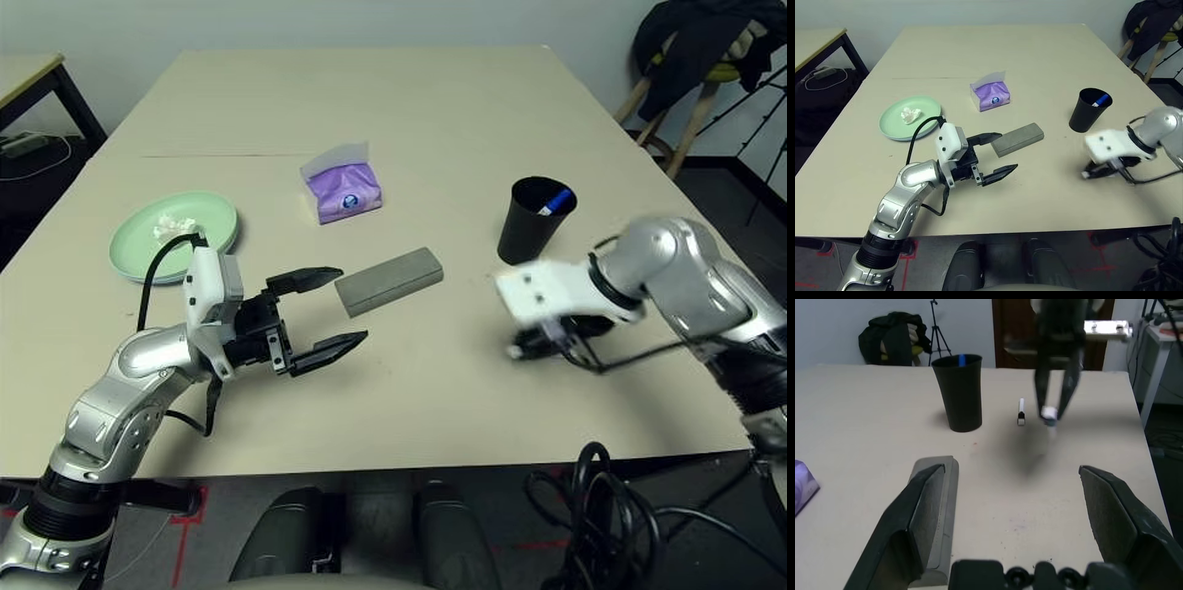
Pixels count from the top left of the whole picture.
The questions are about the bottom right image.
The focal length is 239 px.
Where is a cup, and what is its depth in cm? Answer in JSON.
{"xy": [957, 389], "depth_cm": 36.8}
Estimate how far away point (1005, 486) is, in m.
0.295
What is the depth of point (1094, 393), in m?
0.513
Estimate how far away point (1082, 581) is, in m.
0.060
